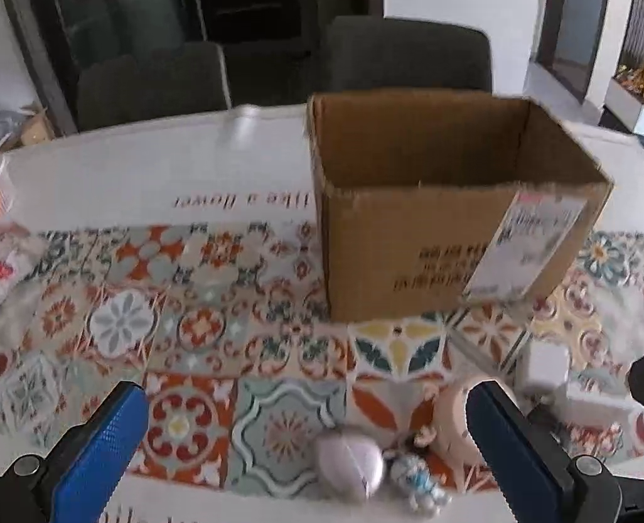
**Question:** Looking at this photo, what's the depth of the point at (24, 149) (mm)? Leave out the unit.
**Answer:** 666

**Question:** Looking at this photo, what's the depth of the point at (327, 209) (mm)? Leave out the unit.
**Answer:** 245

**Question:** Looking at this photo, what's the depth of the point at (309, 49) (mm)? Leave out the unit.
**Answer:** 1549

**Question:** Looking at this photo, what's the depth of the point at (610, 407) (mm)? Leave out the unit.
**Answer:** 229

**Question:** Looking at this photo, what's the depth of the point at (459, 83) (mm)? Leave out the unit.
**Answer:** 724

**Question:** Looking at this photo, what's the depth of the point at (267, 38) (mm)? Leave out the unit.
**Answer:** 2981

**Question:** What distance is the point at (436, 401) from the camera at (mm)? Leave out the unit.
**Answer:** 269

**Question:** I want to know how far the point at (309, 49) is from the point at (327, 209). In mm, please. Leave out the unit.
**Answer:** 1596

